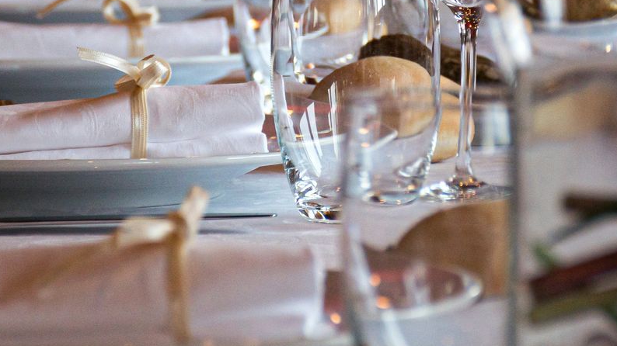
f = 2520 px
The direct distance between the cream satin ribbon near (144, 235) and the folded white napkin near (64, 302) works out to 42 mm.
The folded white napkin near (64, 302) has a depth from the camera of 1004 mm.
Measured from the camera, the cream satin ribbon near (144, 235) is 1019 mm away.
